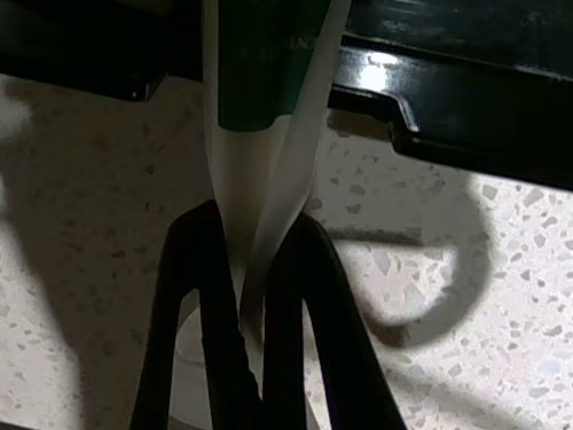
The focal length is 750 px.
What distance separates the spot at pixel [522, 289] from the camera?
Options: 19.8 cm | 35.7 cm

19.8 cm

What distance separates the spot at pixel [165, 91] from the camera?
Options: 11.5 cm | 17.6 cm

17.6 cm

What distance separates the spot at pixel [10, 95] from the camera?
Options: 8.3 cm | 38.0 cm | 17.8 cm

17.8 cm

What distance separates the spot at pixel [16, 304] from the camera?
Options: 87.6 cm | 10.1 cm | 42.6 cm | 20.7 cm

20.7 cm

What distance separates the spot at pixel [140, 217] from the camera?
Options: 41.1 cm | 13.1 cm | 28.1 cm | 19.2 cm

19.2 cm

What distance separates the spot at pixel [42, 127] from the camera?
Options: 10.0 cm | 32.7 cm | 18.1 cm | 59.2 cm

18.1 cm

